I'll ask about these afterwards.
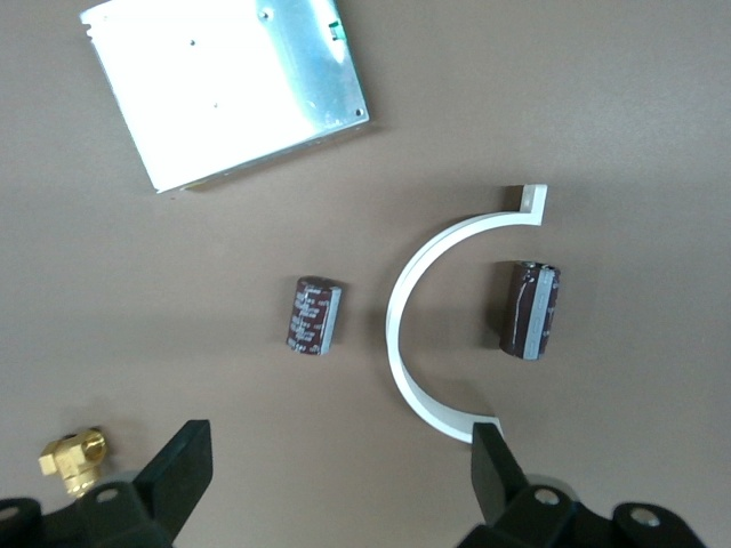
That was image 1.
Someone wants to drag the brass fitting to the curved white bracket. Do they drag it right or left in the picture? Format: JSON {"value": "right"}
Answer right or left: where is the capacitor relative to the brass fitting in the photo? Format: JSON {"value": "right"}
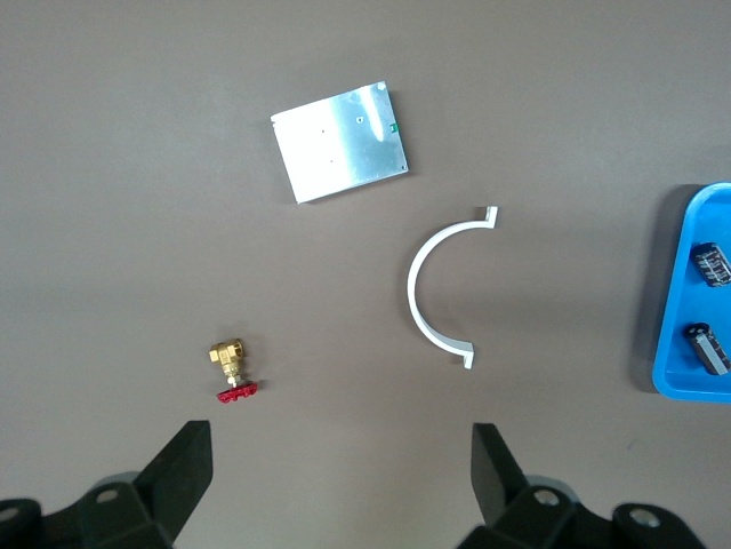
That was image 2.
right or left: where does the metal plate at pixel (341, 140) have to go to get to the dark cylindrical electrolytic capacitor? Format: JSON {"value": "right"}
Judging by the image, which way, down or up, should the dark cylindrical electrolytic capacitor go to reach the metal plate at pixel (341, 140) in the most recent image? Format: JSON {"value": "up"}
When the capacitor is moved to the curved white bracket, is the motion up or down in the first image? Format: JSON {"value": "down"}
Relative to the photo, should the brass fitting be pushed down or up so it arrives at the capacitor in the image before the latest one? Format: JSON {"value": "up"}
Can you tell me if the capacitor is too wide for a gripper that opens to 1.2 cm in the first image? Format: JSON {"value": true}
